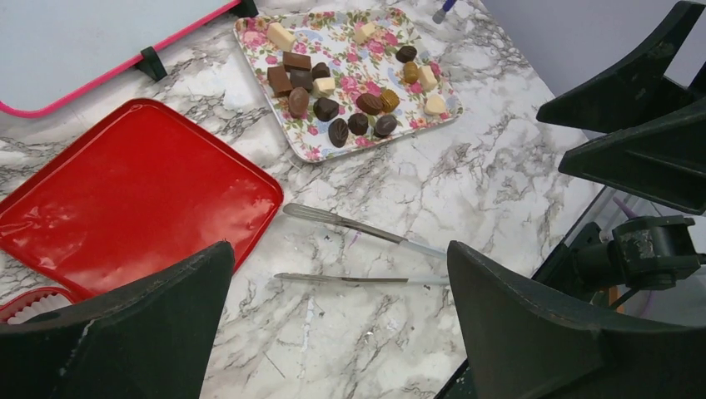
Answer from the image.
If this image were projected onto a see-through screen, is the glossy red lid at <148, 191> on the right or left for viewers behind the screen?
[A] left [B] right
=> B
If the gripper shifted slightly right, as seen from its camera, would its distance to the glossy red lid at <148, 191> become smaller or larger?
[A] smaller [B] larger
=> B
